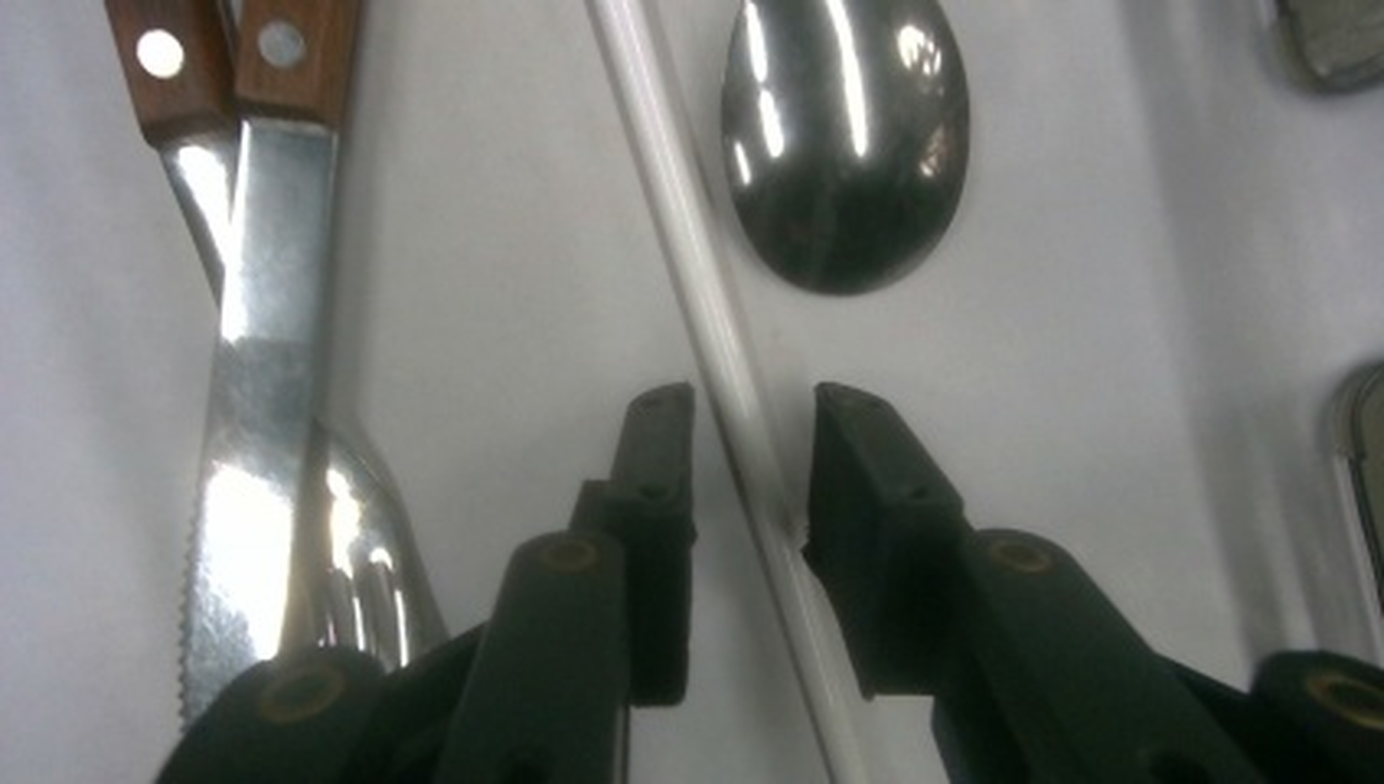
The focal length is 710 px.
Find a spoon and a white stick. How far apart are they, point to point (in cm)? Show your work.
Spoon: pixel (847, 138), depth ~ 10.3 cm
White stick: pixel (703, 308), depth ~ 11.2 cm
Offset in the image plane ~ 3.2 cm
Depth offset = 11.2 - 10.3 = 0.9 cm
Straight-line distance = sqrt(offset in the image plane**2 + depth offset**2) = sqrt(3.2**2 + 0.9**2) = 3.3 cm
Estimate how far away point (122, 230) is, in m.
0.107
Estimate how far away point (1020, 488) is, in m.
0.117
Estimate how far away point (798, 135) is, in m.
0.104
